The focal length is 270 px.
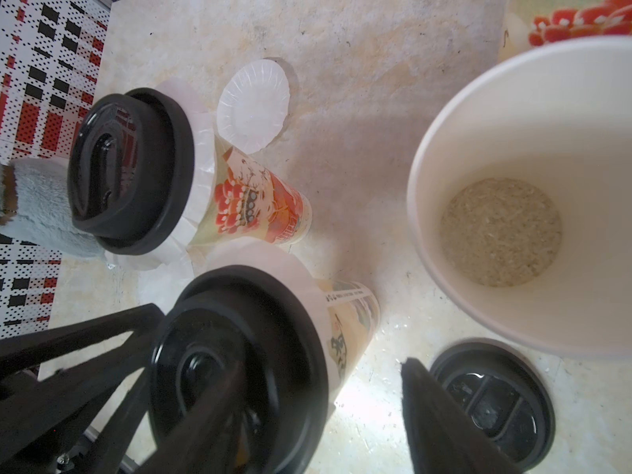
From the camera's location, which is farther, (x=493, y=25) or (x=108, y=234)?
(x=493, y=25)

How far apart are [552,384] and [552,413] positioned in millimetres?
19

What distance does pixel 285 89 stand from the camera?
12.77 inches

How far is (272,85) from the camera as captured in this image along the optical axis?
33.5 centimetres

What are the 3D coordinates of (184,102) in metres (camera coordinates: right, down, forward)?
(-0.072, -0.069, 0.146)

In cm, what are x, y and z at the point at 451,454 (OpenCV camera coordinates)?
(3.1, 4.6, 6.1)

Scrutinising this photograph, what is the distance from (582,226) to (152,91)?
0.240 meters

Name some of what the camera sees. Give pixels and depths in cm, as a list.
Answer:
- stony tabletop (370,81): 28.8 cm
- round black plastic lid (268,295): 10.4 cm

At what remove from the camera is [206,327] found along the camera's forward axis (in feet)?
0.340

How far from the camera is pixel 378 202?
0.273m

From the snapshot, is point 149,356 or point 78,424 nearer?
point 149,356

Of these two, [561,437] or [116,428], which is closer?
[116,428]

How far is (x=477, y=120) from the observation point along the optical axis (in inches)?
4.13

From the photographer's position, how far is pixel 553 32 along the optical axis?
0.117 meters

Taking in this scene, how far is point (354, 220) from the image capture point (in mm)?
282

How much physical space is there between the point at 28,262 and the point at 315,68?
2.104 ft

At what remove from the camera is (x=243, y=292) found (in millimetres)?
105

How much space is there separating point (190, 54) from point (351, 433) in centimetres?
52.8
